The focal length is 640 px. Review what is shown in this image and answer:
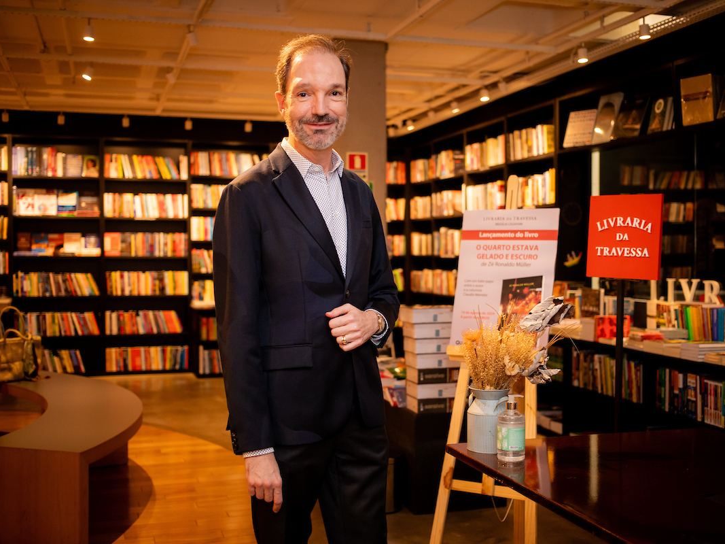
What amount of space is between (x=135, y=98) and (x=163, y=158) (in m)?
1.00

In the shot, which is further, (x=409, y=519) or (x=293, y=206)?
(x=409, y=519)

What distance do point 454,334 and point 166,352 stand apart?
5.50 meters

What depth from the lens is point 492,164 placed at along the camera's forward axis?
6191mm

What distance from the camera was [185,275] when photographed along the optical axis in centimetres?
768

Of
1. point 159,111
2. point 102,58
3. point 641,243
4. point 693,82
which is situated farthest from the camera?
point 159,111

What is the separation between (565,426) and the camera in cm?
475

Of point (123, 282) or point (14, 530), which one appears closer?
point (14, 530)

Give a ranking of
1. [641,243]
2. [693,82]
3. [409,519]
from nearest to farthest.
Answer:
1. [641,243]
2. [409,519]
3. [693,82]

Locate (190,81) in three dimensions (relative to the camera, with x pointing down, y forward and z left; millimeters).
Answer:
(-1767, 6011, 1599)

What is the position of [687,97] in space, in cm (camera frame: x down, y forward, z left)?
(-110, 401, -205)

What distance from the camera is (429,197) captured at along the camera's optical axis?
7757 mm

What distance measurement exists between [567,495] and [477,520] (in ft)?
6.54

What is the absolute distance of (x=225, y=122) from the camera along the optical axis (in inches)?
309

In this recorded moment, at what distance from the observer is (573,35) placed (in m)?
4.70

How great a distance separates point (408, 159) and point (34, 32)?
15.3 feet

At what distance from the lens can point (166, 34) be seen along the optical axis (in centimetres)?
476

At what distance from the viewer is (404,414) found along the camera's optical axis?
10.7ft

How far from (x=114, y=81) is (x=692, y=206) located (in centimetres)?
504

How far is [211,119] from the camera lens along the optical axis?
7.79 meters

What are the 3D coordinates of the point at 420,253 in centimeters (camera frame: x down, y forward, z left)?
(-22, 797, -73)

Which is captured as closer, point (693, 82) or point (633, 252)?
point (633, 252)

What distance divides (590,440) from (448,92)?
5222 millimetres
